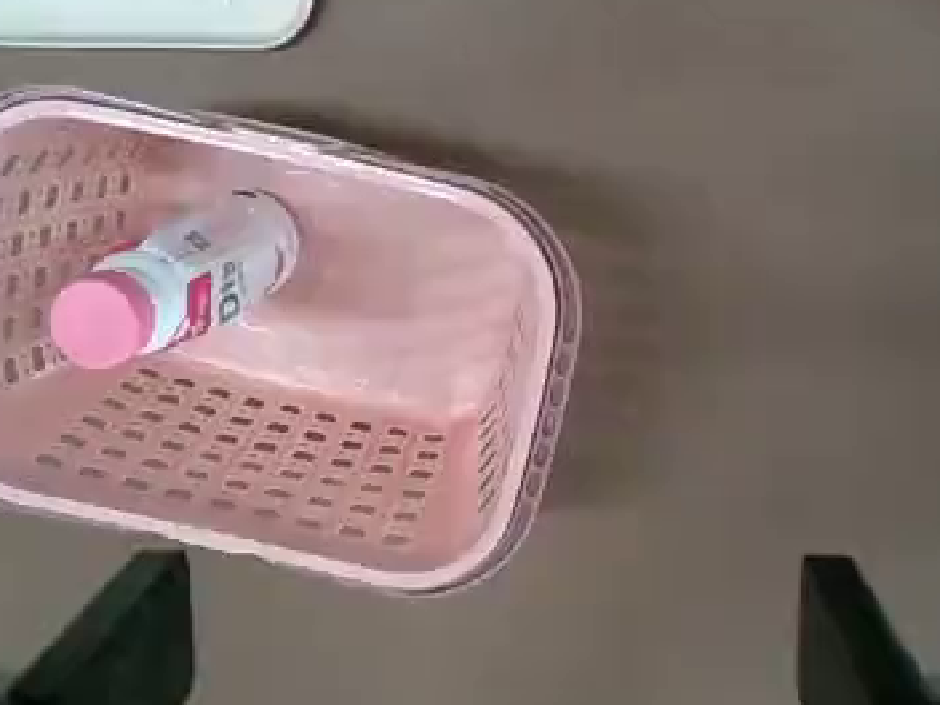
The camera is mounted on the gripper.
the basket at pixel (x=233, y=447) distance from fingertips - 44.7 cm.
